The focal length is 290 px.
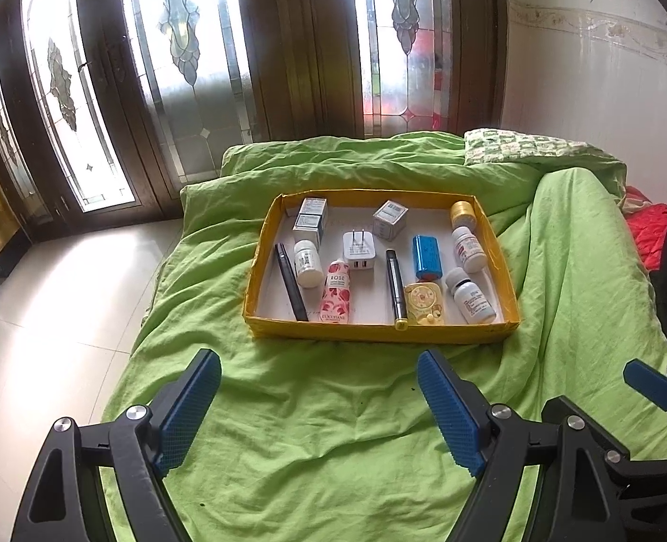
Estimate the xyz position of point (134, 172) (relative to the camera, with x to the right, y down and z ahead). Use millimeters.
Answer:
(-1004, -510, 1166)

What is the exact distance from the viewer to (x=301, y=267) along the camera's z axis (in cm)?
34.9

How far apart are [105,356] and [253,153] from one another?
91.5 cm

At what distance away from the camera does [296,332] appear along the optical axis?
305 mm

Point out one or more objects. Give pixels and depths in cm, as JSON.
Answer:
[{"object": "yellow case", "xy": [423, 303], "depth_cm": 31.5}, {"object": "white pill bottle", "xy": [308, 263], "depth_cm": 35.0}, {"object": "black pen", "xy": [292, 282], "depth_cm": 36.0}, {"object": "white charger", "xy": [359, 253], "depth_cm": 36.9}, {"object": "green bedspread", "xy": [333, 436], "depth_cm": 24.7}, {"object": "blue battery", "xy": [426, 255], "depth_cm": 36.8}]

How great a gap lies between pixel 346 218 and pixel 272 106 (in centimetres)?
83.4

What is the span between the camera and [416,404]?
26.5 cm

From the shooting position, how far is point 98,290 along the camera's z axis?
1053 millimetres

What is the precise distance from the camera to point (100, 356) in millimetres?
804

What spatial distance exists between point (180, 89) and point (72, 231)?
135.7 centimetres

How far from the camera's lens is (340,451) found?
23.7 cm

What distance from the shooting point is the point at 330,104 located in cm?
99.4

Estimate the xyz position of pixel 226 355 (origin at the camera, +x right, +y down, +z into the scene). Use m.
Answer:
(-0.120, 0.095, 0.304)

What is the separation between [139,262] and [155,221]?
33.6cm

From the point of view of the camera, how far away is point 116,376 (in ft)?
2.46

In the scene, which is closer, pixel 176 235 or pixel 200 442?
pixel 200 442

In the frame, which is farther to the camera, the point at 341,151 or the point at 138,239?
the point at 138,239
